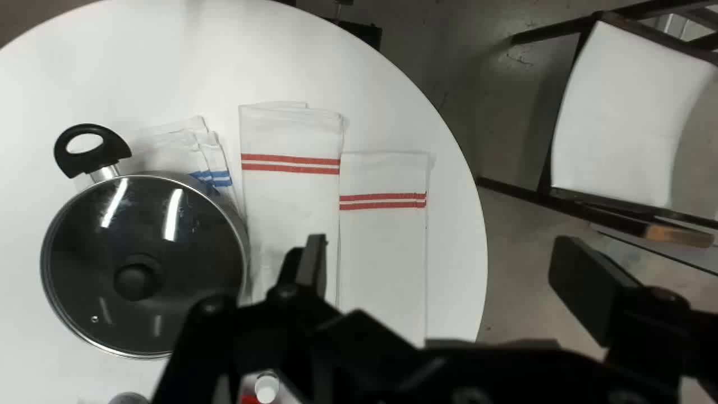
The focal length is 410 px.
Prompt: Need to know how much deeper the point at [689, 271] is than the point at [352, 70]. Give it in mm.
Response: 1251

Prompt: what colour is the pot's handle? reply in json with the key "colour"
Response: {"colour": "black"}

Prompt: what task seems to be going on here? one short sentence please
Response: it looks like towels are being folded or stacked on a table.

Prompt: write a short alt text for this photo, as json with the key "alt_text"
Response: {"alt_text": "overhead view of a round white table with a lidded pot and folded striped towels, with a dark robot gripper in the foreground"}

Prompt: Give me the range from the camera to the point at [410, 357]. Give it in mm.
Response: 86

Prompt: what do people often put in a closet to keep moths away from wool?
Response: cedar blocks or lavender sachets

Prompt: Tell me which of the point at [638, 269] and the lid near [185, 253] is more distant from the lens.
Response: point at [638, 269]

